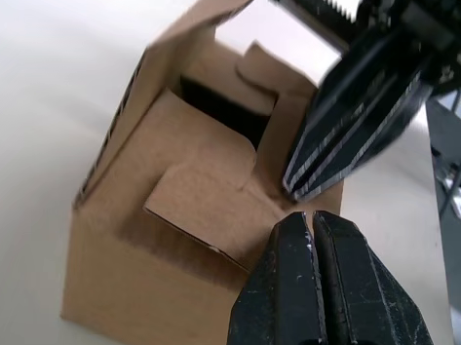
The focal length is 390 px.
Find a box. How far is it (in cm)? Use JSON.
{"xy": [179, 203], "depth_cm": 8.8}
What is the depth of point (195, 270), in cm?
9.1
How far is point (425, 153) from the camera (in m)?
0.352
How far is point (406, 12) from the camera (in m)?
0.127
